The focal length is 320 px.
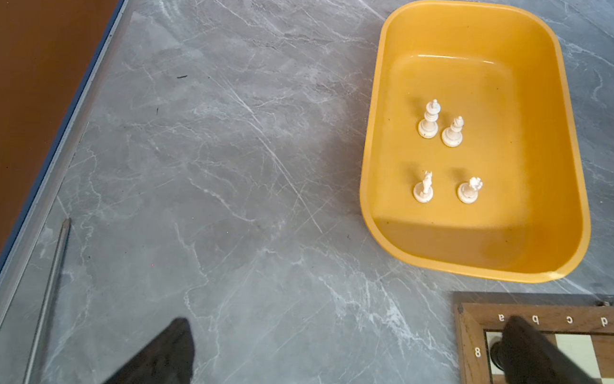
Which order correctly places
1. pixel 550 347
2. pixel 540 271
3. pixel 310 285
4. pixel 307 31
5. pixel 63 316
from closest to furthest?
pixel 550 347 < pixel 540 271 < pixel 310 285 < pixel 63 316 < pixel 307 31

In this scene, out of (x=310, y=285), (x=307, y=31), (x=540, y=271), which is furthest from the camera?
(x=307, y=31)

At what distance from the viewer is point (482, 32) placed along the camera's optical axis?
0.300 meters

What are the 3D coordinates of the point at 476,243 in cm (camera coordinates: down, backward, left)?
(4.2, -27.2, -15.0)

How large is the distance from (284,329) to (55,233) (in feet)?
0.791

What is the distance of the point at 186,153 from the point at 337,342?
23.0cm

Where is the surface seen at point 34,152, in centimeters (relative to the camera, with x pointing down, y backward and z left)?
(-4.7, -41.6, 31.2)

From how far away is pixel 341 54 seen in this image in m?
0.368

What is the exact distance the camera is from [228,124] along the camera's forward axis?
359mm

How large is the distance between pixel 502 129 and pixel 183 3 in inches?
16.94

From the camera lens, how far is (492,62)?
32.0 centimetres

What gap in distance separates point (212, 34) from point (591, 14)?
47.4 cm

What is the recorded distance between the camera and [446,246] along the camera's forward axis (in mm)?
276

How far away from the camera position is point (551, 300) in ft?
0.823

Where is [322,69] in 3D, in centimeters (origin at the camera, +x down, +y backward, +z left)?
(-13.6, -36.5, -1.9)

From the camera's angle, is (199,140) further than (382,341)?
Yes

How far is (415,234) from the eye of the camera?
283 millimetres

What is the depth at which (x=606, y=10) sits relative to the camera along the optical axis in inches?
12.93

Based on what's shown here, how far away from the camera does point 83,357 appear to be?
307mm

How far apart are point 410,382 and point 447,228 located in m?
0.118

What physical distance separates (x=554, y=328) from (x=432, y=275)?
9.4 cm

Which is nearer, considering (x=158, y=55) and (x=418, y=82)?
(x=418, y=82)

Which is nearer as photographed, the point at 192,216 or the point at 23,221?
the point at 192,216
